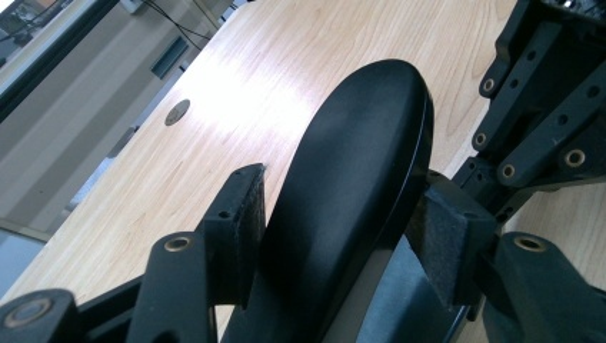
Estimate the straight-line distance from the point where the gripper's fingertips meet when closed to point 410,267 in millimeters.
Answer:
75

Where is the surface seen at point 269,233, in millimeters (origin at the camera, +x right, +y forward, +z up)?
(-10, 94, -19)

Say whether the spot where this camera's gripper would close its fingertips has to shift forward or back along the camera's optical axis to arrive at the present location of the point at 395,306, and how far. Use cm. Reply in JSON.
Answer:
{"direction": "forward", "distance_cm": 3.7}

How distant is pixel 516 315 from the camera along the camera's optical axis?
2.24 inches

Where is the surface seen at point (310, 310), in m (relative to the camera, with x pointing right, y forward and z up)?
(0.002, 0.074, -0.033)

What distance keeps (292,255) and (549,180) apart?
0.088 meters

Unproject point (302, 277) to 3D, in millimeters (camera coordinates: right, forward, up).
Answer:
(0, 78, -27)

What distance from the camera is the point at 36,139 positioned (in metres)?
1.126

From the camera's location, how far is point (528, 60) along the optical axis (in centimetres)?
10.8

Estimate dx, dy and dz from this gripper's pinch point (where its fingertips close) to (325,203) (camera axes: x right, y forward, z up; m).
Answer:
(-0.004, -0.031, -0.001)

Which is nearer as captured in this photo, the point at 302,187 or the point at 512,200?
the point at 302,187

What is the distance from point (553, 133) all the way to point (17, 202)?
1.530 metres

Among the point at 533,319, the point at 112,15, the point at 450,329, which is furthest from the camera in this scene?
the point at 112,15

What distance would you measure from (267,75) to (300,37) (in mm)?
62

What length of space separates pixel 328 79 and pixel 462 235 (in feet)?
0.839

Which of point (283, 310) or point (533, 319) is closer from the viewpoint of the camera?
point (533, 319)

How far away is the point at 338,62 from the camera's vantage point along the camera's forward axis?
1.016 feet

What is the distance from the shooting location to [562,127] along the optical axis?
0.305 ft

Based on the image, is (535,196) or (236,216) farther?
(535,196)

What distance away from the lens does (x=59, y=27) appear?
3.167 ft

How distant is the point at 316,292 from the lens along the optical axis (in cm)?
7.4

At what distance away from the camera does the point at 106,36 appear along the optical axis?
120.3cm

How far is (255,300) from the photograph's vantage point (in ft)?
0.291

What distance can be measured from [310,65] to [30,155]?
1281mm

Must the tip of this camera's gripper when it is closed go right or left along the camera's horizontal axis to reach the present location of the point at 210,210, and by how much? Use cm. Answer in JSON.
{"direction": "left", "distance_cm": 3.2}

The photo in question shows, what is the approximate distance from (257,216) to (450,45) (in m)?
0.227

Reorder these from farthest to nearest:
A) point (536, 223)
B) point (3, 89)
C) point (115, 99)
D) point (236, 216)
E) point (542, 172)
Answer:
point (115, 99) → point (3, 89) → point (536, 223) → point (542, 172) → point (236, 216)
